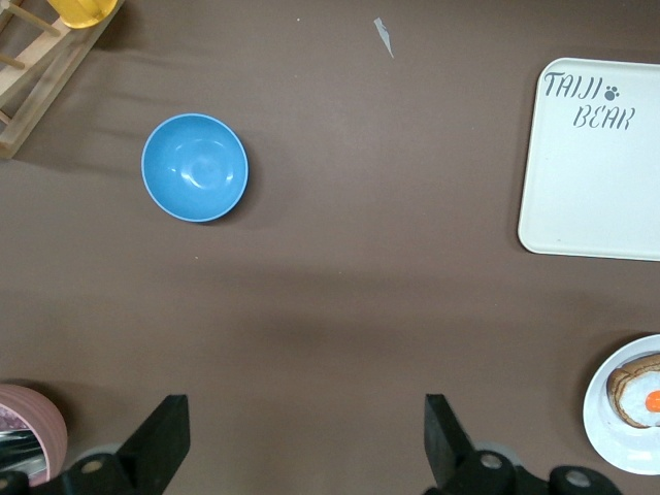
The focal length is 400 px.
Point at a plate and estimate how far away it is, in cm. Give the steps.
Pixel: (592, 177)
Edge pixels: (588, 256), (600, 60)
Apparent size = √((600 − 588)² + (256 − 60)²) = 196 px
Real size ≈ 26.8 cm
Depth = focal length × real size ÷ apparent size = 400 × 26.8 ÷ 196 = 54.7 cm
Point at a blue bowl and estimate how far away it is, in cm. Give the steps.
Pixel: (193, 157)
Edge pixels: (194, 113), (194, 221)
Apparent size = 221 − 113 = 108 px
Real size ≈ 13.5 cm
Depth = focal length × real size ÷ apparent size = 400 × 13.5 ÷ 108 = 50.0 cm
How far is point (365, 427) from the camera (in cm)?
61.4
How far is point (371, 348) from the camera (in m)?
0.59
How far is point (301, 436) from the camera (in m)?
0.62
